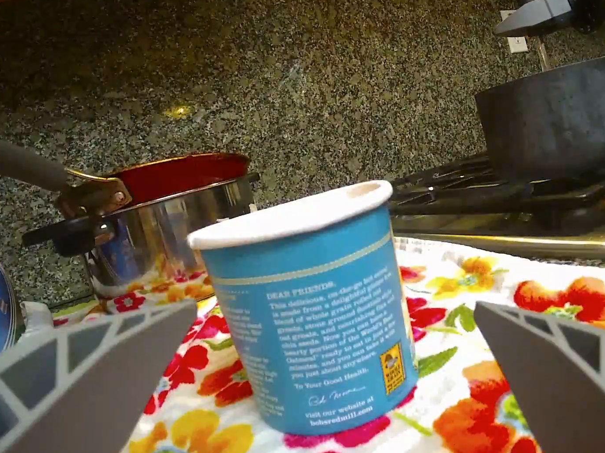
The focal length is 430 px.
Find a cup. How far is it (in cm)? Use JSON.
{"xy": [304, 274], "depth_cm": 14.2}
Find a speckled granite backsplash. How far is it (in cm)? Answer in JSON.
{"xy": [343, 75], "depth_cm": 81.6}
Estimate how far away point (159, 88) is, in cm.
65.7
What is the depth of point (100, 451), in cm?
7.4
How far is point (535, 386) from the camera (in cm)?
8.3
